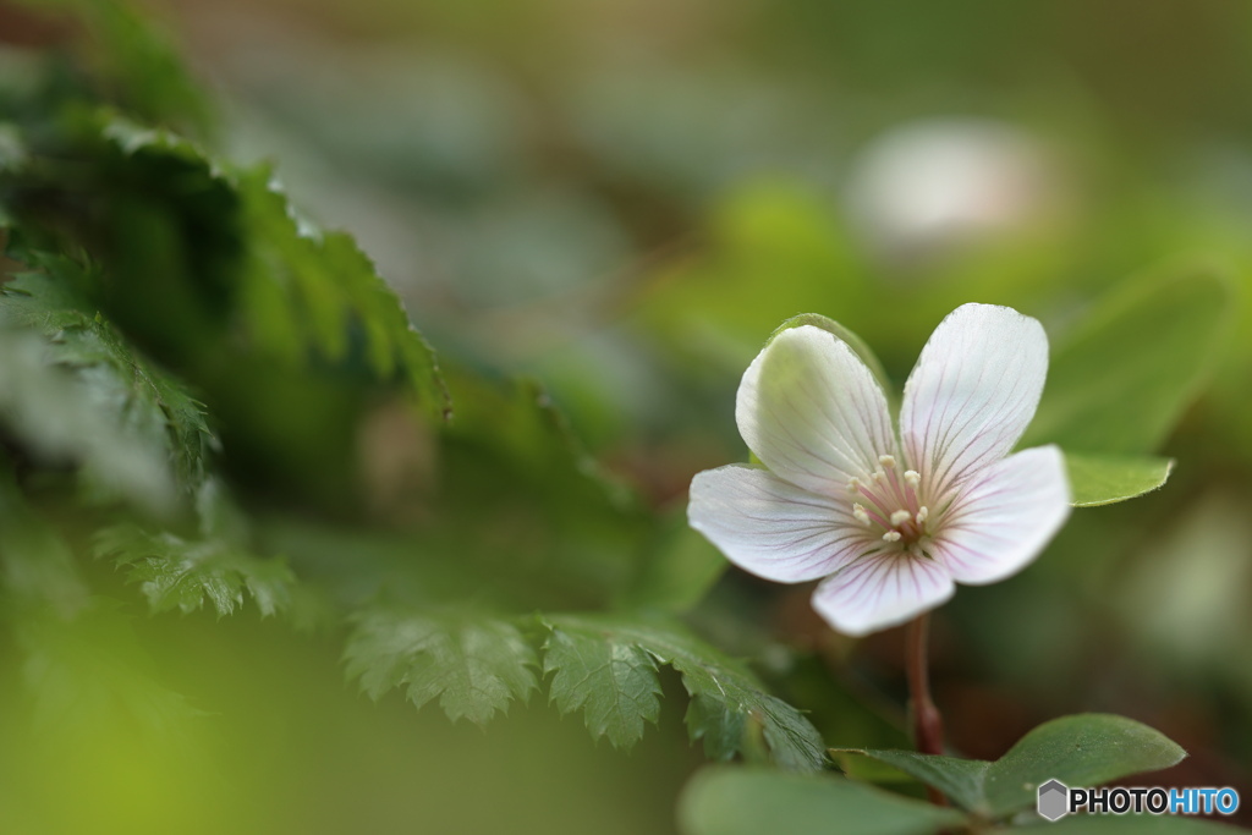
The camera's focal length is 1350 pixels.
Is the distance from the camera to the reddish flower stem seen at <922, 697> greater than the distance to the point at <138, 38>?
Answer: Nope
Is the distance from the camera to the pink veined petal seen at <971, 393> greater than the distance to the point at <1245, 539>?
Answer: Nope
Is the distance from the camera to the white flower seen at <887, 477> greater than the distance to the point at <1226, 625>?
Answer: Nope
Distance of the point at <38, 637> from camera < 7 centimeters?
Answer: Nope
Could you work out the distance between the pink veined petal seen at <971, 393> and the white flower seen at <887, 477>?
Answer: Straight-line distance, the pink veined petal seen at <971, 393> to the white flower seen at <887, 477>: 9 millimeters.
